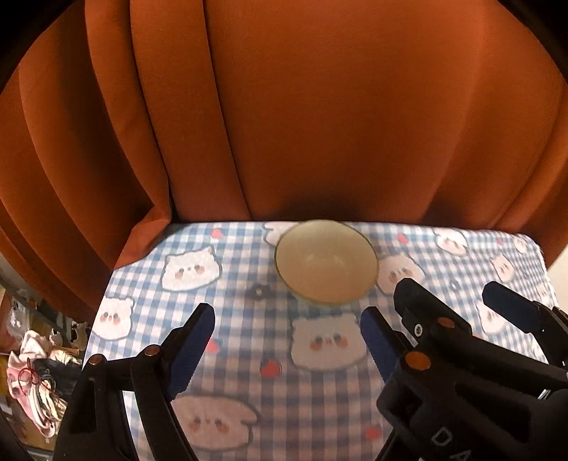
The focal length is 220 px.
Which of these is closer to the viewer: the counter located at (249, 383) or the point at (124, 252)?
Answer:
the counter located at (249, 383)
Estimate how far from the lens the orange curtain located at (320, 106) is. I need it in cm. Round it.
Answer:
22 cm
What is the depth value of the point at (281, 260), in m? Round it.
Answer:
0.26 m
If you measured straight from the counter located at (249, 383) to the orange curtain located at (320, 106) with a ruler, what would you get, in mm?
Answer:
342 mm
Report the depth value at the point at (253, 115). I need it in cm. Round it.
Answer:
23 cm
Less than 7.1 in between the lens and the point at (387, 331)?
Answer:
yes
